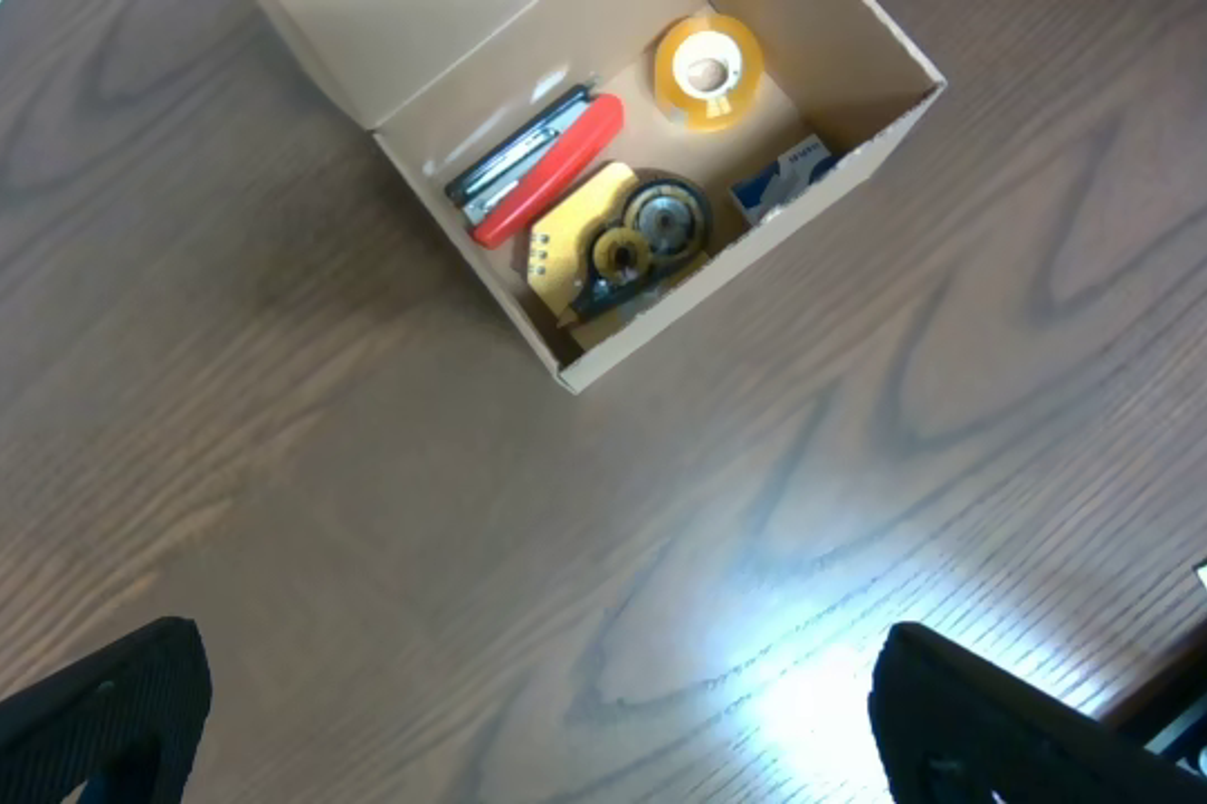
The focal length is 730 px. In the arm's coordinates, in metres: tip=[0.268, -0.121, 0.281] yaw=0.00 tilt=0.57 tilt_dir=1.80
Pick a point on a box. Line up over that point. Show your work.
Box: pixel (441, 70)
Spot straight below the gripper: (608, 524)
Gap right in the picture ≈ -0.067 m
Gap up in the picture ≈ 0.196 m
Picture right, in the arm's axes = (cos(yaw), sin(yaw)) = (cos(0.00), sin(0.00)) = (1.000, 0.000)
Picture up, in the arm's axes = (-sin(yaw), cos(yaw)) = (0.000, 1.000)
Move = gap right × picture right + gap up × picture up = -0.067 × (1.000, 0.000) + 0.196 × (0.000, 1.000) = (-0.067, 0.196) m
Target = tip + move = (0.268, -0.121) + (-0.067, 0.196) = (0.201, 0.075) m
Length of the move = √((-0.067)² + 0.196²) = 0.207 m
Lined up to begin with (within 0.02 m)? 0.207 ≥ 0.02, so no
